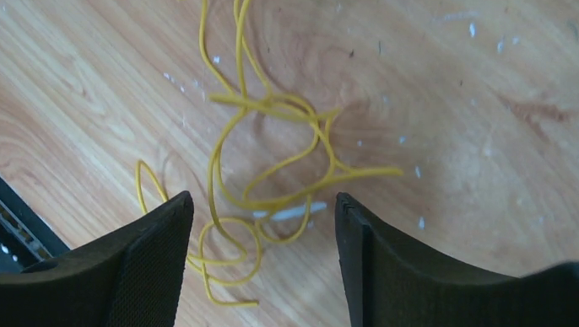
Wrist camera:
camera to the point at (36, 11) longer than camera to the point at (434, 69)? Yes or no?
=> Yes.
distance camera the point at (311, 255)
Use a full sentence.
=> From where the picture was taken, the point at (311, 255) is about 16.3 cm away.
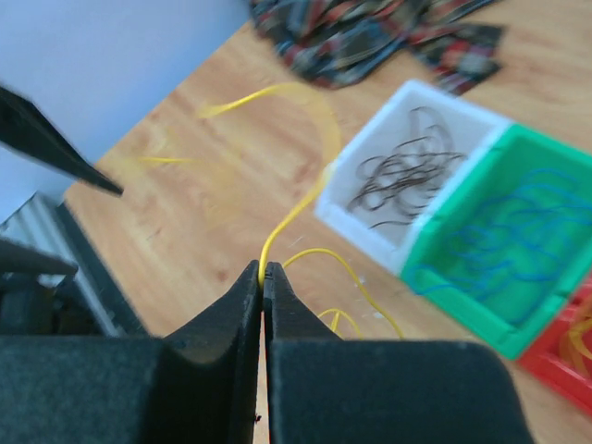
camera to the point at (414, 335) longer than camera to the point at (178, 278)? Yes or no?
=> No.
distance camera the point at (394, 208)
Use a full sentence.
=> From where the picture was taken, the point at (394, 208) is about 46.2 cm away.
